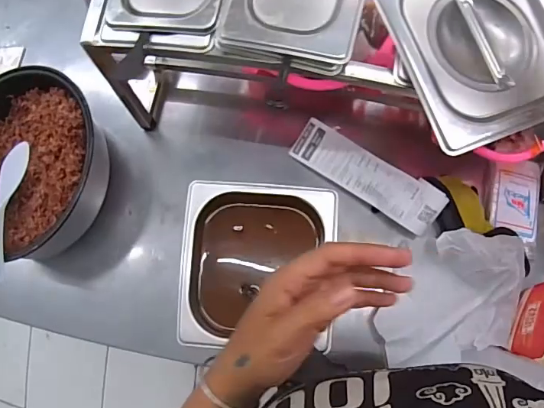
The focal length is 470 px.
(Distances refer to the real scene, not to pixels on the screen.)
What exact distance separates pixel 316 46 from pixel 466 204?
317 mm

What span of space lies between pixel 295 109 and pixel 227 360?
1.579ft

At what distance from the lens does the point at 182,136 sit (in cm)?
63.4

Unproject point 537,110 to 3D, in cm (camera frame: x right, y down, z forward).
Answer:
(23.2, -8.9, 36.2)

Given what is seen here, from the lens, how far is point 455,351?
53.9cm

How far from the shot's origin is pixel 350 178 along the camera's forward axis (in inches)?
22.85

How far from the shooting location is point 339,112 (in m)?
0.710

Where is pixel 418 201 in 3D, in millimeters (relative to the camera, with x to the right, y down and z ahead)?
(176, -5, 548)

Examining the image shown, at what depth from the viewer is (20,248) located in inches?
19.87

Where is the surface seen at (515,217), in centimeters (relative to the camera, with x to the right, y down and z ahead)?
(32.2, 1.4, 56.3)

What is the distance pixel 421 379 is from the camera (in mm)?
298

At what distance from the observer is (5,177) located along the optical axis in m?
0.552

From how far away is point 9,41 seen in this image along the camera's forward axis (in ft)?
2.212

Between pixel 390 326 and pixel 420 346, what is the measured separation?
0.166ft

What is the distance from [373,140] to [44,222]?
0.488 m

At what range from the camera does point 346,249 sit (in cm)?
30.5
